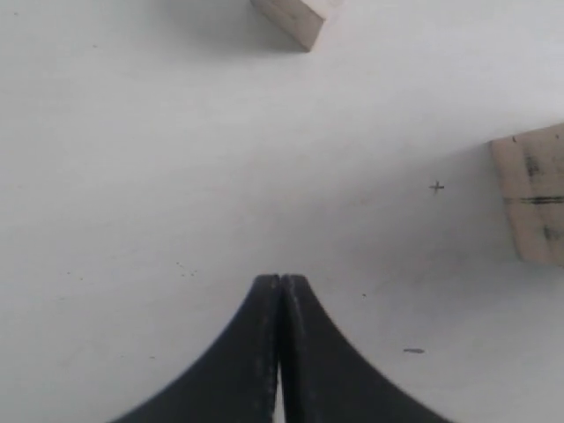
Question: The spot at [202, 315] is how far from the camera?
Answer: 268 mm, roughly.

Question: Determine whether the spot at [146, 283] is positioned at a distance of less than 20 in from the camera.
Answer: Yes

